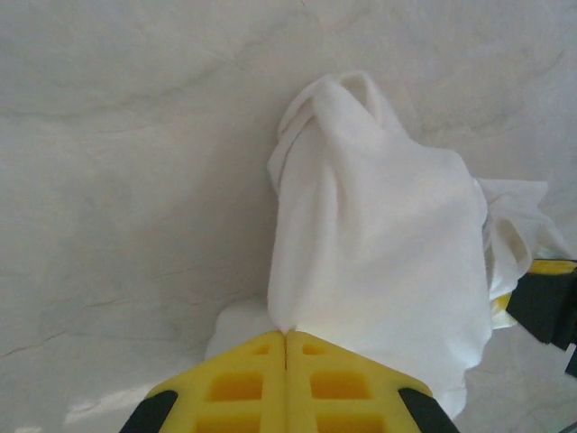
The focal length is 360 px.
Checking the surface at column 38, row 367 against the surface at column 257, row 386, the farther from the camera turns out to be the surface at column 38, row 367.
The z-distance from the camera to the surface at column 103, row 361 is 20cm.
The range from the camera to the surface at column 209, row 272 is 23cm.
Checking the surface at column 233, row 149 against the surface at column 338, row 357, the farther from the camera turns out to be the surface at column 233, row 149.
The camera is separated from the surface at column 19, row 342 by 18cm.
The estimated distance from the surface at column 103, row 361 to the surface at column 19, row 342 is 4cm.
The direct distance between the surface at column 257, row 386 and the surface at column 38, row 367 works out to 18cm.
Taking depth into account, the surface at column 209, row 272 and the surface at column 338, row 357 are 16cm apart.
